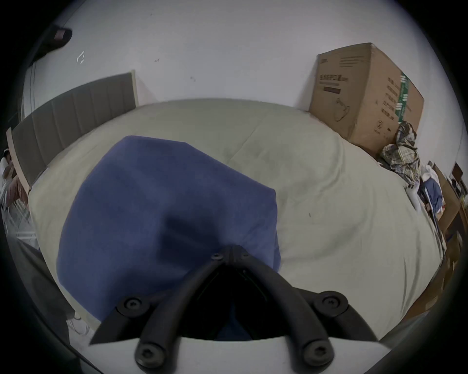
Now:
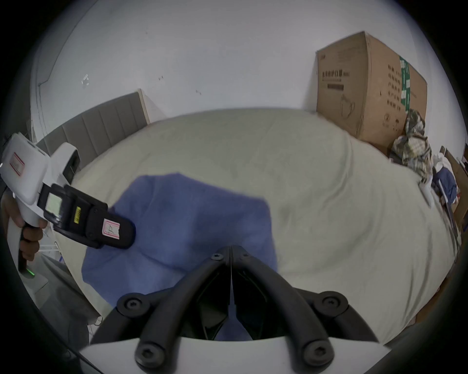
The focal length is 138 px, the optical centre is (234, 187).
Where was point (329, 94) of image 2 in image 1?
[324, 96]
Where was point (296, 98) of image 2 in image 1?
[290, 97]
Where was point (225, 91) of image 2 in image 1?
[220, 81]
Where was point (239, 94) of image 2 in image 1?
[234, 86]
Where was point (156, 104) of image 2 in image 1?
[148, 87]
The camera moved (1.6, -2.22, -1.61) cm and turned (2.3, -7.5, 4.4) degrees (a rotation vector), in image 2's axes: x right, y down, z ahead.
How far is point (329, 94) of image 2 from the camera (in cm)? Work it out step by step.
Match in image 1: (324, 96)
Lens distortion: too large to triangulate
Depth ≈ 58.8 cm
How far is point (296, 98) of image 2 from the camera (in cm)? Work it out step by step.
Match in image 1: (290, 97)
Lens distortion: too large to triangulate
Depth ≈ 83.4 cm
